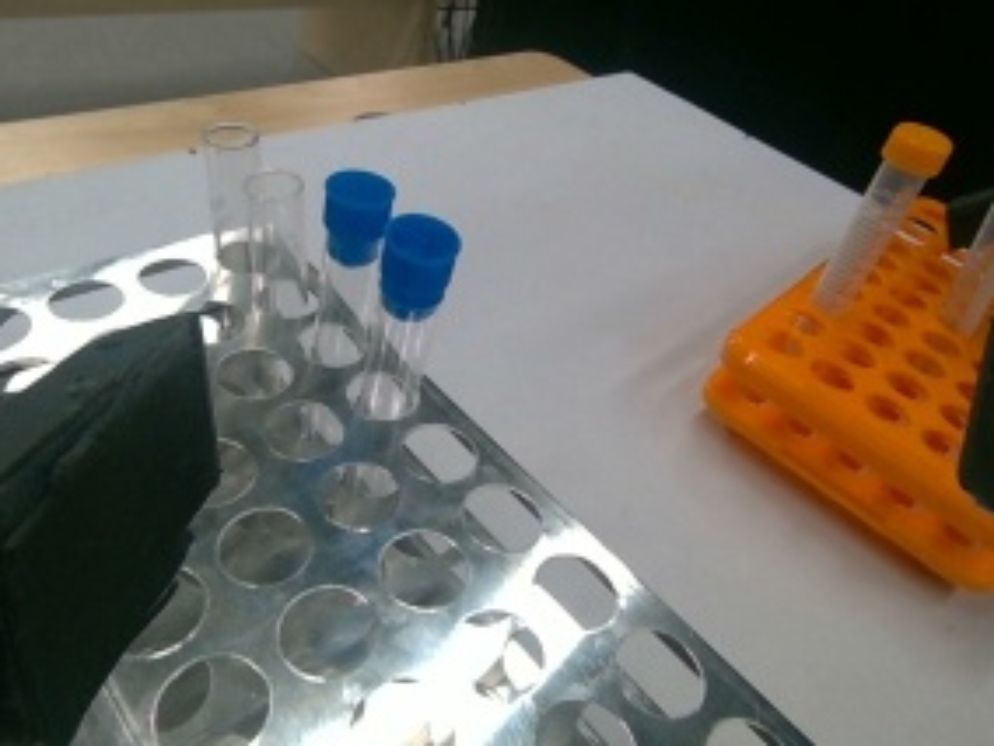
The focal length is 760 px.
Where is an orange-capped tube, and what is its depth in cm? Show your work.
Position in the image: (918, 148)
Endpoints: (835, 313), (927, 128)
Size in the image = sqrt((927 - 835)^2 + (313 - 128)^2) = 207 px
Actual size ≈ 8.1 cm
Distance = focal length * actual size / size in the image = 760 * 8.1 / 207 = 29.7 cm
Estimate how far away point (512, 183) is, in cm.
46.3
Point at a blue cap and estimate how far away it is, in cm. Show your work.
Position in the image: (362, 194)
Endpoints: (352, 265), (362, 174)
Size in the image = sqrt((362 - 352)^2 + (265 - 174)^2) = 92 px
Actual size ≈ 2.1 cm
Distance = focal length * actual size / size in the image = 760 * 2.1 / 92 = 17.3 cm
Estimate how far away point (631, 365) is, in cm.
34.7
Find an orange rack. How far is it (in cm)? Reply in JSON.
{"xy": [845, 390], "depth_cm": 28.3}
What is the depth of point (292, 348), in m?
0.204
